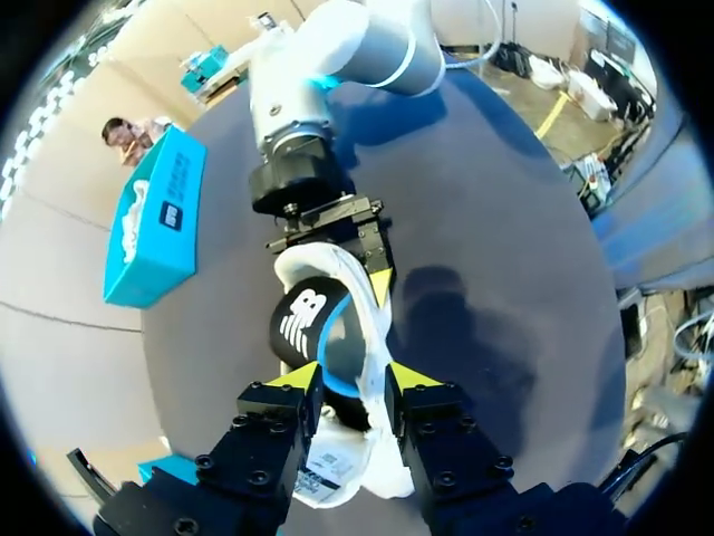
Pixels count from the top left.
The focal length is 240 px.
### how far away is pixel (482, 308) from the camera in this shot
Around 23.1 centimetres.

### Which is closer to the camera if you compare pixel (347, 184) and the black insole at (300, 323)?
Should be the black insole at (300, 323).

### From the camera's point of view, which is nearer: pixel (372, 88) or pixel (423, 335)?
Pixel (423, 335) is closest.

### Calculate the distance from pixel (347, 184) to the black insole at (300, 323).
Best guess: 22.1 centimetres.

